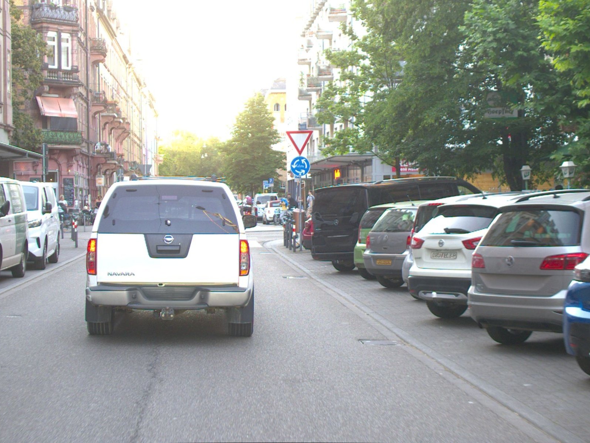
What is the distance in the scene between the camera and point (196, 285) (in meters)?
13.0

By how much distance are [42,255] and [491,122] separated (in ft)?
55.5

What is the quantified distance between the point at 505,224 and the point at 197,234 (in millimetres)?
3195

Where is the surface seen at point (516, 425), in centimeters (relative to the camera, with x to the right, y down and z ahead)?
(158, 144, 903)

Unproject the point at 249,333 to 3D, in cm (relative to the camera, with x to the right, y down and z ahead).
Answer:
(-50, 123, 1393)

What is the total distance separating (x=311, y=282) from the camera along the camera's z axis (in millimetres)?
24715

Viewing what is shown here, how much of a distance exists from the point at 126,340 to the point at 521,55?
1990 centimetres

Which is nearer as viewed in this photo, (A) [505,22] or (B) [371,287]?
(B) [371,287]

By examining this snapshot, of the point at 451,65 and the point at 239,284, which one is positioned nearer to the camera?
the point at 239,284

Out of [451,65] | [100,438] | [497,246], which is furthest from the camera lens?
[451,65]

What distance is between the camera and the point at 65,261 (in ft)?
101

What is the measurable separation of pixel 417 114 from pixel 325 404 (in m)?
26.4

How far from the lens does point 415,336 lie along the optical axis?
14895mm

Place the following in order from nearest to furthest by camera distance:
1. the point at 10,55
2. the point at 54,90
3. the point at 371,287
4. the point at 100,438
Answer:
the point at 100,438
the point at 371,287
the point at 10,55
the point at 54,90

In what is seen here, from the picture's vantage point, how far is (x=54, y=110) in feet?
229

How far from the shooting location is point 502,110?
36.4 meters

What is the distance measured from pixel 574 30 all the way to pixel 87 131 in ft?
161

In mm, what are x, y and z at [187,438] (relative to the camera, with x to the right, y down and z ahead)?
(-715, 1430, 8377)

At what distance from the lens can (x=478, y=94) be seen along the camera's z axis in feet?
114

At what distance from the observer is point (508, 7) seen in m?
34.7

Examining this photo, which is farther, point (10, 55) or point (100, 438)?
point (10, 55)

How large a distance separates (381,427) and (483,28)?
27725 mm

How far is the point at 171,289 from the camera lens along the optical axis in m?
13.0
